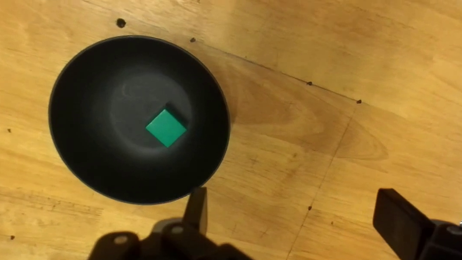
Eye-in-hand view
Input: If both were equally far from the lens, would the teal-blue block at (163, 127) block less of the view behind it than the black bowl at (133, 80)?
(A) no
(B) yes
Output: (B) yes
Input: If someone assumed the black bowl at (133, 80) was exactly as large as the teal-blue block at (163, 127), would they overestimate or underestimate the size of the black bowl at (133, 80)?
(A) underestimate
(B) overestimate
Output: (A) underestimate
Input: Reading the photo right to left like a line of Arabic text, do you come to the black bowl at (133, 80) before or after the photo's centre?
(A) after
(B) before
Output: (A) after
